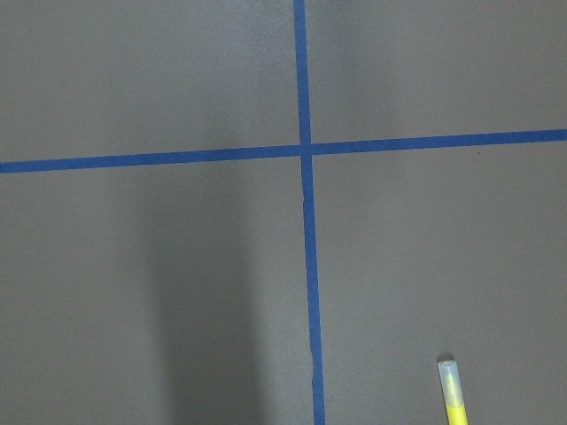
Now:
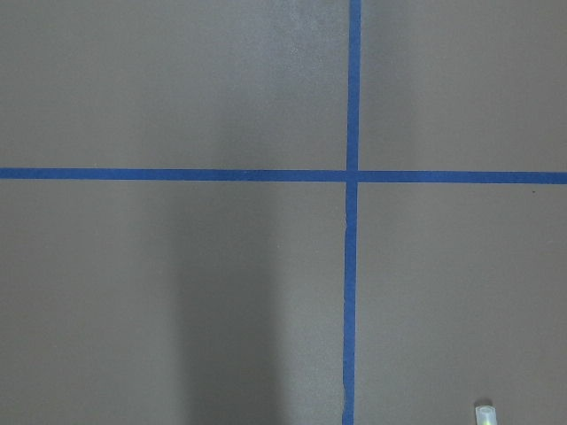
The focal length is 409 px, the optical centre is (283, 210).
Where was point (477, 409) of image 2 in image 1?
[440, 364]
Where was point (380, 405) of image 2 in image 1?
[348, 368]
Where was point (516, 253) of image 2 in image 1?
[466, 213]
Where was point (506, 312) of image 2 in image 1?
[460, 270]
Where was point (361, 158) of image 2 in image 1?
[314, 132]
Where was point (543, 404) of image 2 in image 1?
[501, 354]
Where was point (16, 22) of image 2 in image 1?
out of view
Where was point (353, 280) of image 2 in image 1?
[314, 249]
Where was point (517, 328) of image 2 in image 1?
[472, 284]
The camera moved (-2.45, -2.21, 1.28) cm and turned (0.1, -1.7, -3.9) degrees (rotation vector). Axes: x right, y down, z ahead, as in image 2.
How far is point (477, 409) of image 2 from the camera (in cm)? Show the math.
Match in image 1: (440, 364)
Lens distortion: small
Corrected for the turn = (440, 364) rotated by (-0.1, 1.7, 3.9) degrees = (443, 377)
Parallax in x = 443 - 477 = -34 px
Pixels from centre = 443 - 283 = 160 px
Depth = (focal length · move right - pixels from centre · move ahead) / parallax = (409 · (-2.45) - 160 · 1.28) / (-34) = (-1002.05 - 204.8) / (-34) = -1206.85 / (-34) = 35.5 cm
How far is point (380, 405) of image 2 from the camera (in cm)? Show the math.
Match in image 1: (348, 368)
Lens distortion: small
Corrected for the turn = (348, 368) rotated by (-0.1, 1.7, 3.9) degrees = (350, 374)
Parallax in y = 374 - 405 = -31 px
Pixels from centre = 374 - 210 = 164 px
Depth = (focal length · move down - pixels from centre · move ahead) / parallax = (409 · (-2.21) - 164 · 1.28) / (-31) = (-903.89 - 209.92) / (-31) = -1113.81 / (-31) = 35.9 cm
